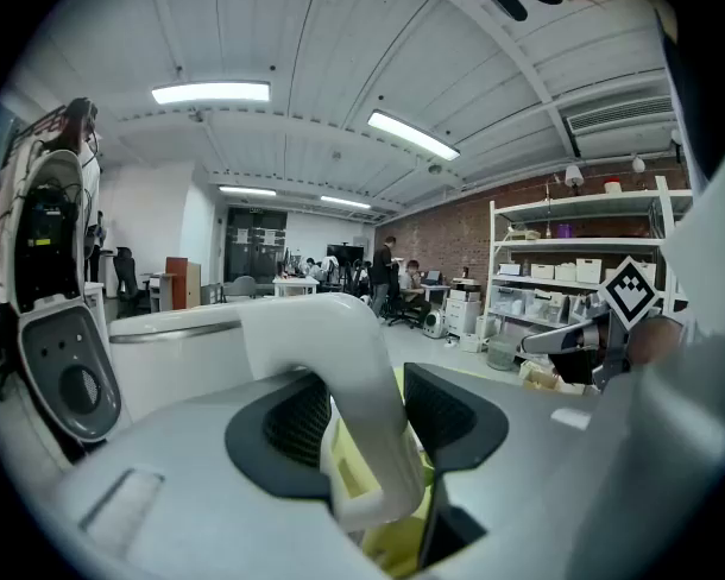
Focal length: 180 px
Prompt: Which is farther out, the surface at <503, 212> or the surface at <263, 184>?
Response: the surface at <263, 184>

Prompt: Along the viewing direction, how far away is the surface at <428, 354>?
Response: 2.06 m

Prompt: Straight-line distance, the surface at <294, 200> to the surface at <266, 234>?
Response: 1.26 m

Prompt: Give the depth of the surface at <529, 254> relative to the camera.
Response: 1.88 m

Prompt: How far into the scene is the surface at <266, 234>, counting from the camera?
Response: 4.53 m

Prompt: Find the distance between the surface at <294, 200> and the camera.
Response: 4.12 m

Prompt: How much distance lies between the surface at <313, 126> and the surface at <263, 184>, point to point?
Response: 2.15 m

